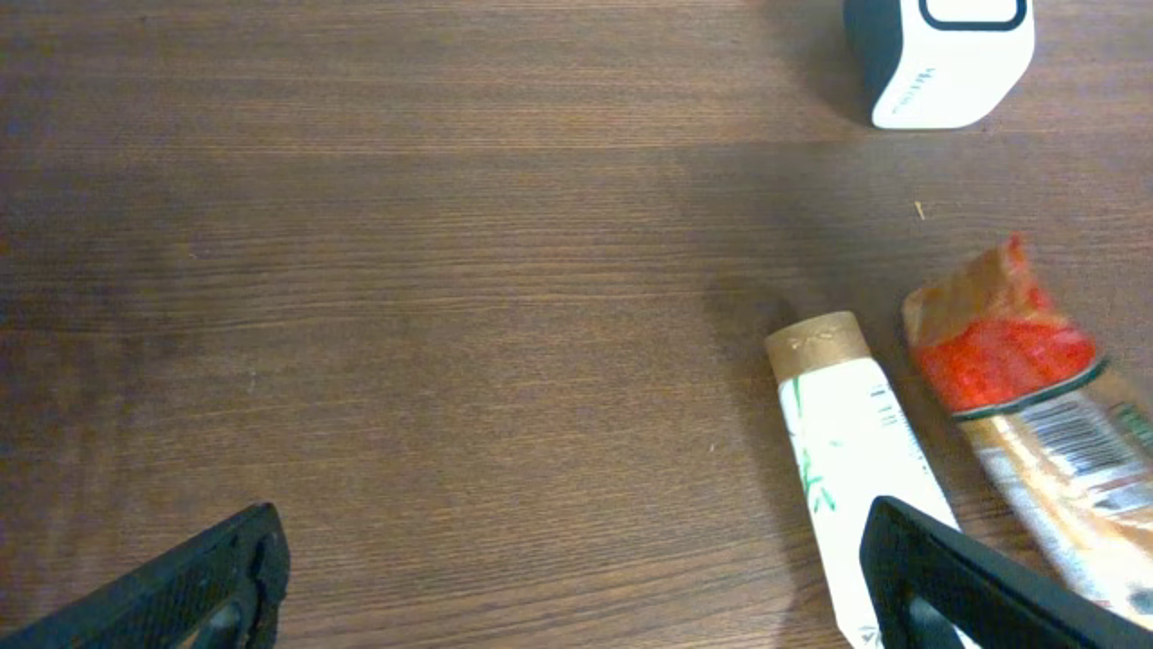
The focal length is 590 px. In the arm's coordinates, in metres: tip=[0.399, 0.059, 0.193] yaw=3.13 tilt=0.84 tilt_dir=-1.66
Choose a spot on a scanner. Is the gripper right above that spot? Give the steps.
Scanner: at (937, 53)
Where the gripper would land: (538, 552)
Gap right in the image ≈ 0.232 m
Gap up in the image ≈ 0.283 m
Image right, in the arm's axes = (cos(yaw), sin(yaw)) = (cos(3.13), sin(3.13)) = (-1.000, 0.012)
Image up, in the arm's axes = (-sin(yaw), cos(yaw)) = (-0.012, -1.000)
Move = gap right · image right + gap up · image up = 0.232 · (-1.000, 0.012) + 0.283 · (-0.012, -1.000) = (-0.235, -0.280) m
New position = tip + move = (0.399, 0.059) + (-0.235, -0.280) = (0.164, -0.221) m
Length of the move = √((-0.235)² + (-0.280)²) = 0.366 m
Lined up (within 0.02 m)? 0.366 ≥ 0.02, so no
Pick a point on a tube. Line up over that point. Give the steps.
Tube: at (856, 449)
Where the gripper would land: (538, 552)
Gap right in the image ≈ 0.146 m
Gap up in the image ≈ 0.046 m
Image right, in the arm's axes = (cos(yaw), sin(yaw)) = (cos(3.13), sin(3.13)) = (-1.000, 0.012)
Image up, in the arm's axes = (-sin(yaw), cos(yaw)) = (-0.012, -1.000)
Move = gap right · image right + gap up · image up = 0.146 · (-1.000, 0.012) + 0.046 · (-0.012, -1.000) = (-0.147, -0.044) m
New position = tip + move = (0.399, 0.059) + (-0.147, -0.044) = (0.252, 0.015) m
Length of the move = √((-0.147)² + (-0.044)²) = 0.153 m
Lined up already (within 0.02 m)? 0.153 ≥ 0.02, so no
